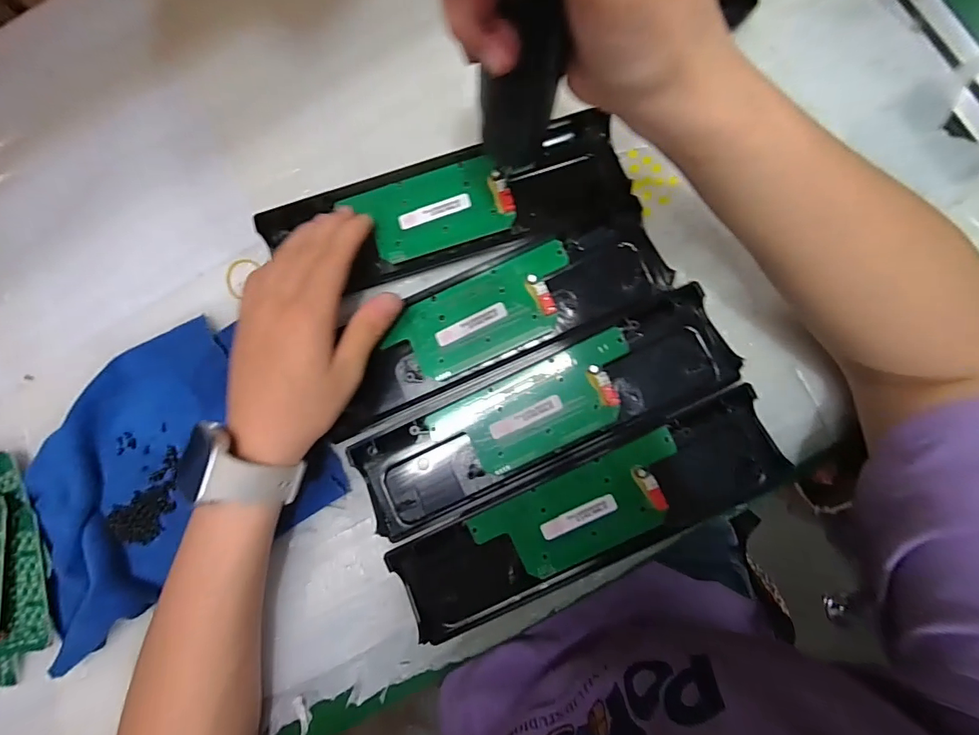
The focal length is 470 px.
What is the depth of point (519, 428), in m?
0.297
